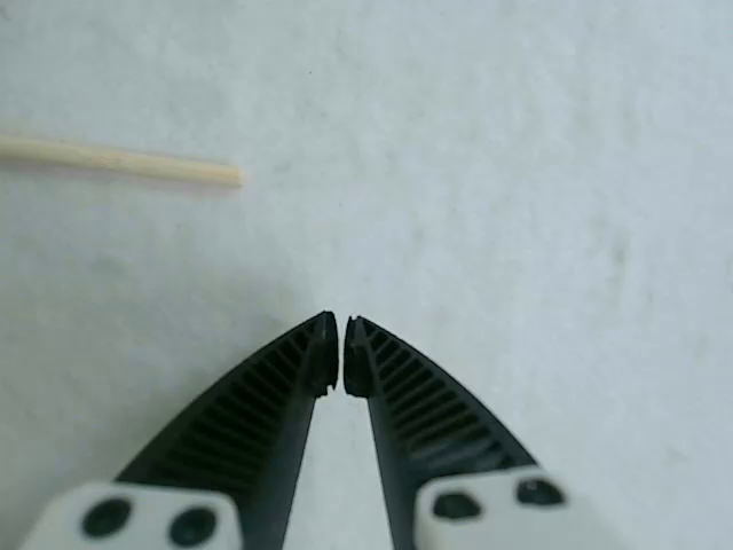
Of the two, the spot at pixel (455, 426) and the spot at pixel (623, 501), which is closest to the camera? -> the spot at pixel (455, 426)
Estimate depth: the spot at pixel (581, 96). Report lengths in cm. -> 22.0 cm
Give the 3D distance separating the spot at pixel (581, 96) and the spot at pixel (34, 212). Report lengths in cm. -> 20.8 cm
